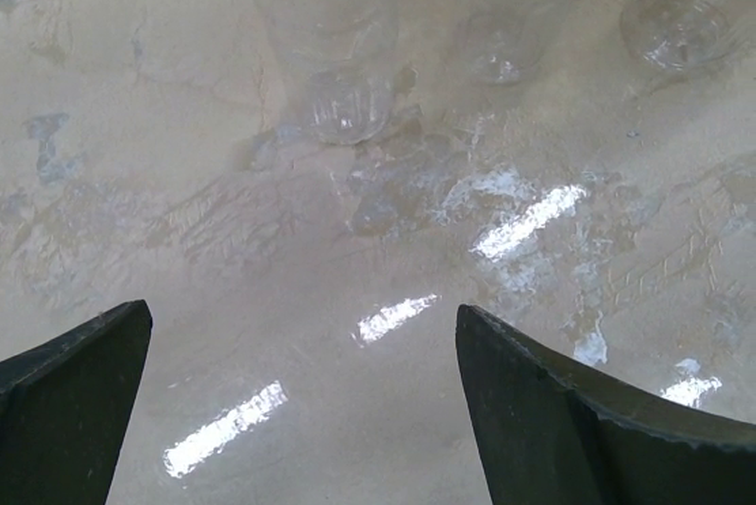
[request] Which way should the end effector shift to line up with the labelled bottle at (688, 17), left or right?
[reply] right
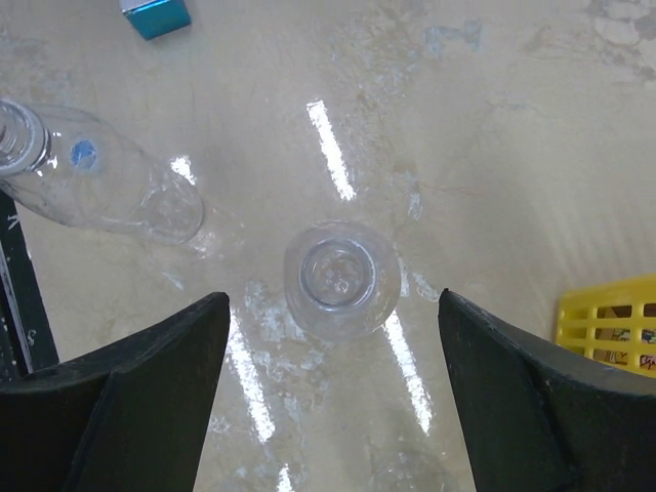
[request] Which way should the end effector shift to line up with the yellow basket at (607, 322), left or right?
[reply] right
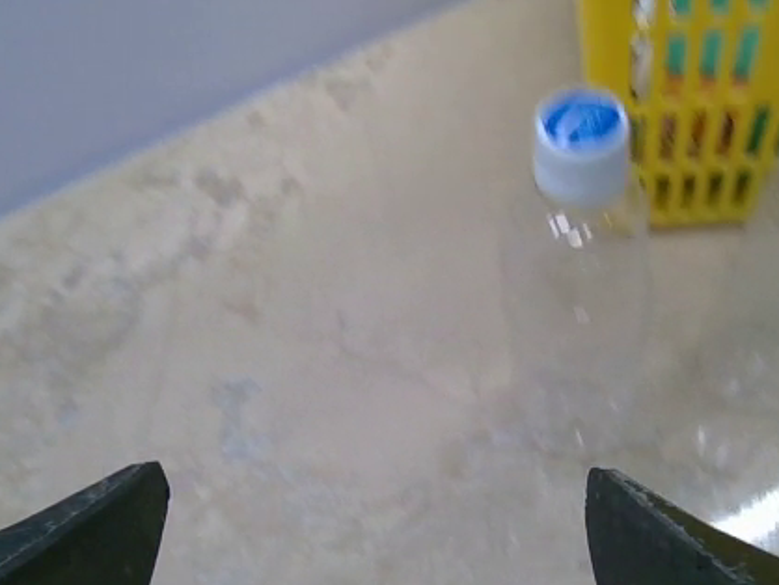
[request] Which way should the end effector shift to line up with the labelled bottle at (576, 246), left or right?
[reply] right
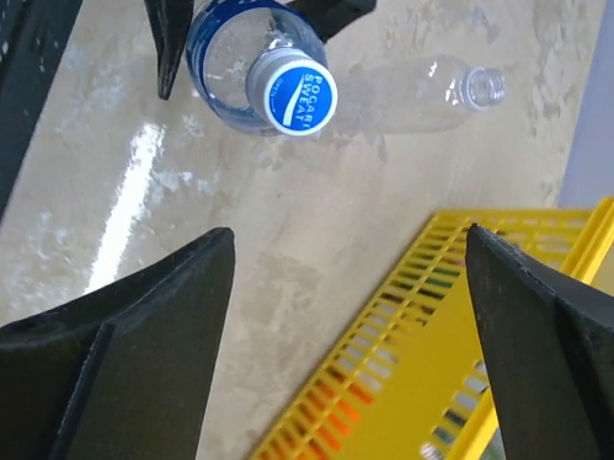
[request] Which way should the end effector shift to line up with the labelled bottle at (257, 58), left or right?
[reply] left
